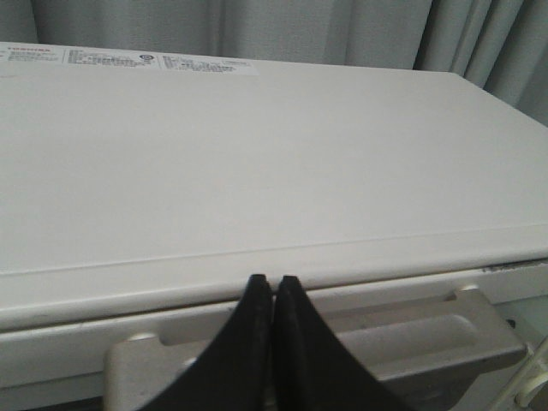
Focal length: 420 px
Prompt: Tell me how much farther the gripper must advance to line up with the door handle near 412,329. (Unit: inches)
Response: ~0.6 in

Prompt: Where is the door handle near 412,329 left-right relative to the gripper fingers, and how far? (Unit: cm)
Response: right by 4.5 cm

